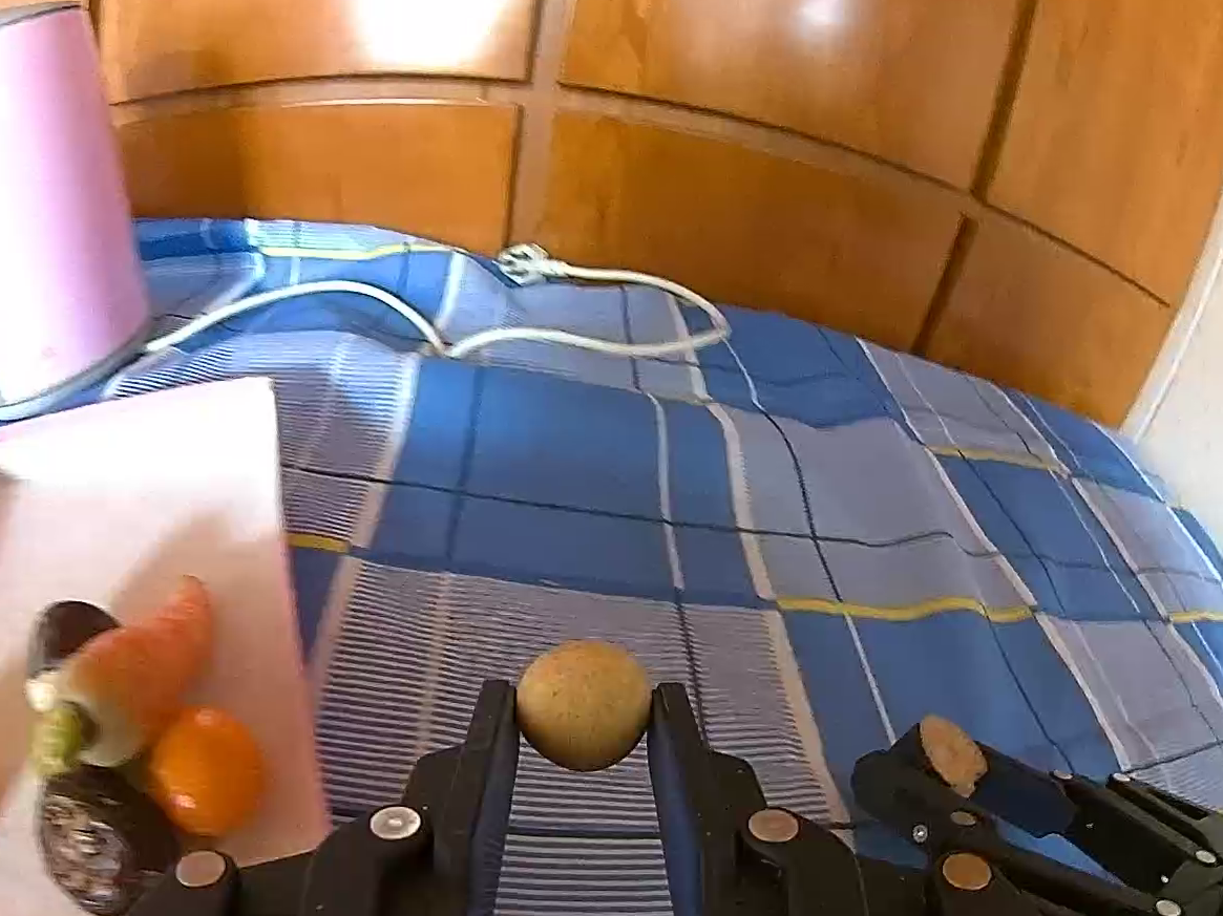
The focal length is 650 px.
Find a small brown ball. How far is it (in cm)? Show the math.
Position in the image: (582, 701)
Edges: (517, 706), (649, 706)
Span in the image = 649 - 517 = 132 px
Physical span ≈ 2.3 cm
Depth = focal length · physical span / span in the image = 650 · 2.3 / 132 = 11.3 cm
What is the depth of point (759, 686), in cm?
23.4
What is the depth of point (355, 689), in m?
0.20
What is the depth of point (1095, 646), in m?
0.28
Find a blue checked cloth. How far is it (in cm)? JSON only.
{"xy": [826, 531], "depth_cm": 31.7}
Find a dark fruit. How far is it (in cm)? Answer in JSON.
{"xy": [103, 838], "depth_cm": 11.3}
